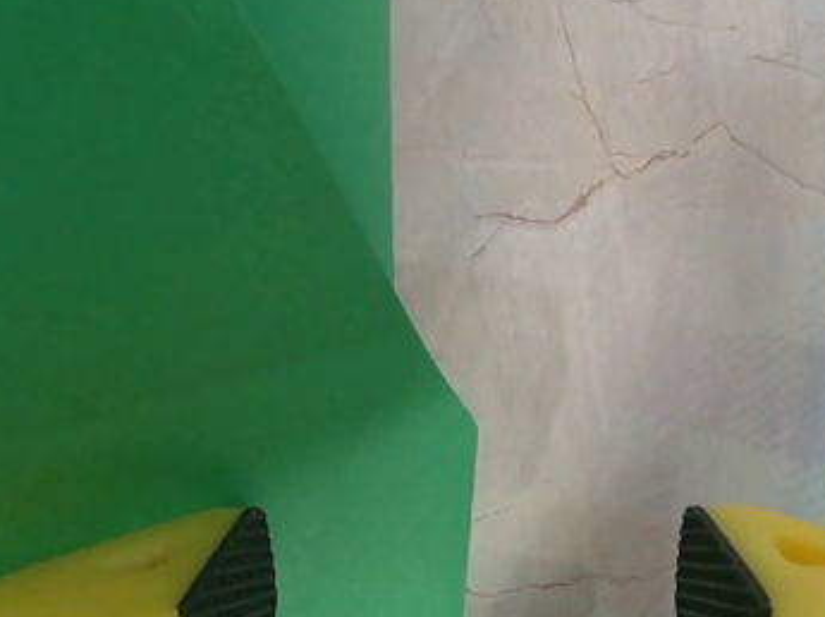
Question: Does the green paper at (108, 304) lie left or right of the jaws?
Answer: left

